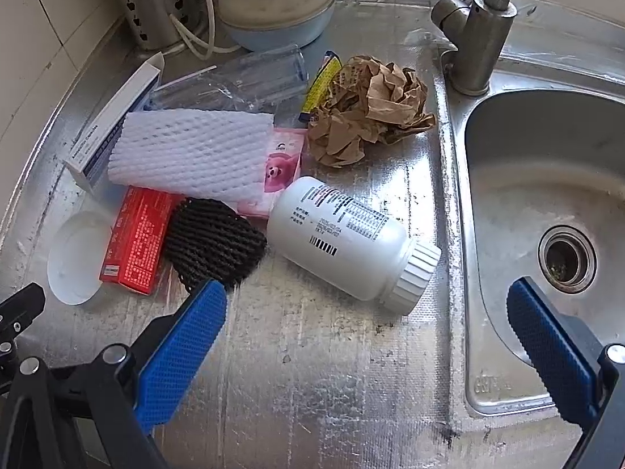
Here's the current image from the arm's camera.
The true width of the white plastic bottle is 5 cm.
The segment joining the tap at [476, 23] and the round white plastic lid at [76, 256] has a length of 45 cm.
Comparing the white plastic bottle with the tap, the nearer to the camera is the white plastic bottle.
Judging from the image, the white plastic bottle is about 11 cm long.
